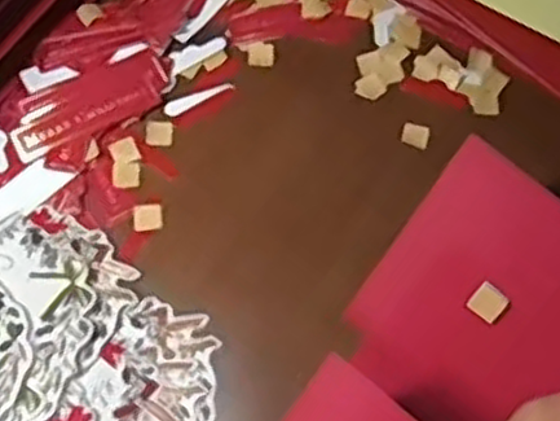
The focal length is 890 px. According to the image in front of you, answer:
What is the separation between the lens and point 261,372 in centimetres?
33.0

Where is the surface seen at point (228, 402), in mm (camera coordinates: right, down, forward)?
(-18, 69, 326)

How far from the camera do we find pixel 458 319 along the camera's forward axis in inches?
11.97

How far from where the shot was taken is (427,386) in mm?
311

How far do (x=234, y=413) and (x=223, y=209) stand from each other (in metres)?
0.078

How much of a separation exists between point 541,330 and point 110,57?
0.200 metres

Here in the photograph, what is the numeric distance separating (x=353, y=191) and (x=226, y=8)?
9.8 cm

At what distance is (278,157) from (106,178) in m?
0.068

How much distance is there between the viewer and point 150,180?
1.167 ft

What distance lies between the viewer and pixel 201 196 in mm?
355

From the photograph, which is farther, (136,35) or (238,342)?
(136,35)

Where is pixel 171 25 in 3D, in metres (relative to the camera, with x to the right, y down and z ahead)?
(-0.045, -0.077, 0.374)

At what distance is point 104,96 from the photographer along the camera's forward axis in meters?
0.362

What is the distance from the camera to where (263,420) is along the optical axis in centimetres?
32.4

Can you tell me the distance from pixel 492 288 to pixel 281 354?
0.084 metres

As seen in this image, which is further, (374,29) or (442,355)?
(374,29)

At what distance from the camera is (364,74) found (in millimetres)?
367

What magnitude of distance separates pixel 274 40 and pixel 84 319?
0.447ft

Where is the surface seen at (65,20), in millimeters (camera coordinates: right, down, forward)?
(-88, -78, 369)

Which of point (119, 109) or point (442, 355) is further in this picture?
point (119, 109)

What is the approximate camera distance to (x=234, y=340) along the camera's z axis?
0.334 metres
